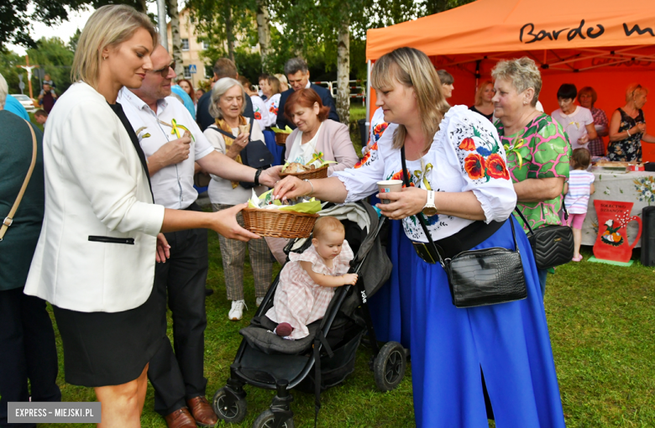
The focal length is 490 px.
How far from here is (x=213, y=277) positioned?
18.7 ft

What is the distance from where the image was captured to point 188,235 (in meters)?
2.81

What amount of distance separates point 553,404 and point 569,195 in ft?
13.6

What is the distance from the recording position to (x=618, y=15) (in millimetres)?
5316

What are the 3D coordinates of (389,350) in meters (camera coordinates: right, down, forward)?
(0.41, 0.91, 3.26)

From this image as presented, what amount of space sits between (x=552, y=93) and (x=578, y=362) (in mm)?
7046

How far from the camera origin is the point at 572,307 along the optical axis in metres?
4.56

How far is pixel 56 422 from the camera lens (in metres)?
2.83

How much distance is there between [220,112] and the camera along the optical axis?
4434mm

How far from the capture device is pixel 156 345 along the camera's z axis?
7.13ft

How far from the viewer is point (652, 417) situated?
2939 mm

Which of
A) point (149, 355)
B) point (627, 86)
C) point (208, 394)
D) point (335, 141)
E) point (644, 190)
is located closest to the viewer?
point (149, 355)

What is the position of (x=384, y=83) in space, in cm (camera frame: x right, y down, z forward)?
(26, -60, 224)

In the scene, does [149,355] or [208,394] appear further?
[208,394]

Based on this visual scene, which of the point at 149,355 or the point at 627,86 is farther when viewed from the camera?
the point at 627,86

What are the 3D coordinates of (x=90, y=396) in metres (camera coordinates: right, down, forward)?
(-1.65, 1.27, 3.41)

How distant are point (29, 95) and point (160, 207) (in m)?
51.5

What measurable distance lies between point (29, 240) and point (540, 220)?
2.73 m

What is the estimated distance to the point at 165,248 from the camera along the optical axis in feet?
8.27

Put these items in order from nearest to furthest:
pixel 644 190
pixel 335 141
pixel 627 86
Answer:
pixel 335 141 → pixel 644 190 → pixel 627 86

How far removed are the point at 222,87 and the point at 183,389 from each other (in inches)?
101

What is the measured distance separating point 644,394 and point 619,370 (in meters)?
0.32

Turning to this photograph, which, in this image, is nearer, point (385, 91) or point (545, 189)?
point (385, 91)
